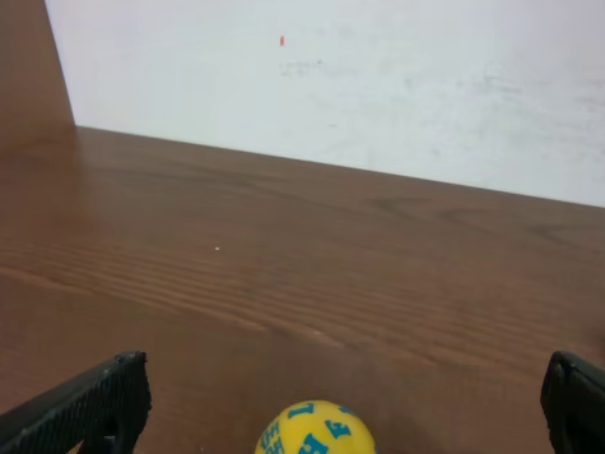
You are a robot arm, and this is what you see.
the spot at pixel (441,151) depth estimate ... 56.9 centimeters
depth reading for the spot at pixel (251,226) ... 46.7 centimeters
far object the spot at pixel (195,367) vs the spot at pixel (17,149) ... the spot at pixel (17,149)
